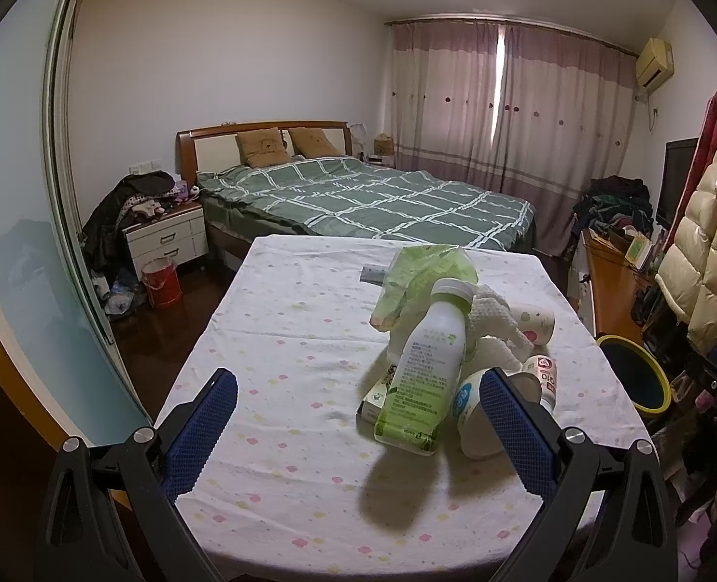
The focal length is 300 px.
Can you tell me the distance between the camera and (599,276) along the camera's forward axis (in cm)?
106.1

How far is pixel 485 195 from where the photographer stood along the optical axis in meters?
2.075

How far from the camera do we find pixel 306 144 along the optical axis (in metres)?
2.510

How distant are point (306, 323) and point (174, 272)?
1579 millimetres

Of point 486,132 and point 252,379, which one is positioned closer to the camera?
point 252,379

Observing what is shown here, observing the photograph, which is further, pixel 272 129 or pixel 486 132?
pixel 486 132

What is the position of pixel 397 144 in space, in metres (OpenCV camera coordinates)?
(0.482, -1.810, 3.341)

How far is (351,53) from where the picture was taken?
2.601m

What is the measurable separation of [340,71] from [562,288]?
3.125 metres

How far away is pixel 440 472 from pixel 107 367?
37.69 inches

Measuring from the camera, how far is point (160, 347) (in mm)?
1307

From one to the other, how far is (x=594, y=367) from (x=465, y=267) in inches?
11.46

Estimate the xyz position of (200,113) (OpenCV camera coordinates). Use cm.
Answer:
(-123.7, -139.9, 177.9)

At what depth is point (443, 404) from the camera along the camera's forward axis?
0.667 ft

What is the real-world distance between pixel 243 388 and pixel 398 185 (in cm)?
205.2

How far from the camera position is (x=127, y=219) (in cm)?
138.4

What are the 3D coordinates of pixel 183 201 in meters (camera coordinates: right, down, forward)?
(-1.236, -0.634, 1.768)

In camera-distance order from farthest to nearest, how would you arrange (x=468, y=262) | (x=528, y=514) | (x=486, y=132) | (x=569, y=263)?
(x=486, y=132), (x=569, y=263), (x=468, y=262), (x=528, y=514)

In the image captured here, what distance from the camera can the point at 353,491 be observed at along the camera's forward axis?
0.212 meters

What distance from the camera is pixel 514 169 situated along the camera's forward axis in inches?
104.13

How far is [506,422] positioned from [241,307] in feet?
1.356

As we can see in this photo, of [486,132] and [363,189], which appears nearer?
[363,189]

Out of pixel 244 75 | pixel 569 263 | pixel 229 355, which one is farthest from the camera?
pixel 569 263
